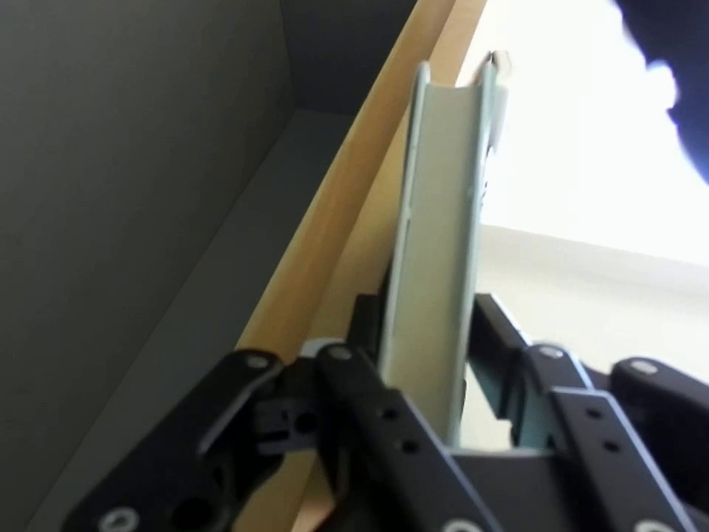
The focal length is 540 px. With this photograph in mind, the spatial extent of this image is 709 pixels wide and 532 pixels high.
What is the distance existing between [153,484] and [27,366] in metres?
0.347

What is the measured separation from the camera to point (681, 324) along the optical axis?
2.870ft

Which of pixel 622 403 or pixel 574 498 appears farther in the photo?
pixel 622 403

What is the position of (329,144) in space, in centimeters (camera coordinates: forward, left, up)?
(69.4, 3.2, 15.6)

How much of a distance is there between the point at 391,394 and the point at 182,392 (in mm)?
434

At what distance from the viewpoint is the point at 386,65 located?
39.9 centimetres

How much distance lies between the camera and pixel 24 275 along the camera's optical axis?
0.344 metres

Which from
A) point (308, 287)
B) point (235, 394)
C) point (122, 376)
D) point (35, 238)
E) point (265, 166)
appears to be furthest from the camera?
point (265, 166)

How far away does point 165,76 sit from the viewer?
1.451 feet

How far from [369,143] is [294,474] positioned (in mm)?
228

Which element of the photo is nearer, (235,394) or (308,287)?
(235,394)

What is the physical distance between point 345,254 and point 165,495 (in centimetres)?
17.5

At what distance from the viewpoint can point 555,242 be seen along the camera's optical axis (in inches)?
38.55

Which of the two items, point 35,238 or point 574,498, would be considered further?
point 35,238

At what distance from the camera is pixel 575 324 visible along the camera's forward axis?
0.876 m

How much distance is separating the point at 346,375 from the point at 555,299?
0.855m

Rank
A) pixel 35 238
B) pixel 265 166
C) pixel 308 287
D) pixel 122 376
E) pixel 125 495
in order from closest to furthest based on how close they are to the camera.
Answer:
1. pixel 125 495
2. pixel 308 287
3. pixel 35 238
4. pixel 122 376
5. pixel 265 166

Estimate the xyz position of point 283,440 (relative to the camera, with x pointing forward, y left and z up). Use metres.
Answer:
(0.118, 0.016, -0.038)

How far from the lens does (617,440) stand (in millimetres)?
93

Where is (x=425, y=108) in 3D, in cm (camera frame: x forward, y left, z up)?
(18.1, -2.3, 5.2)

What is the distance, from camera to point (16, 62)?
0.300 meters

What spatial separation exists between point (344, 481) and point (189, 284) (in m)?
0.493

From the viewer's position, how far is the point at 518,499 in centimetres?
8.7
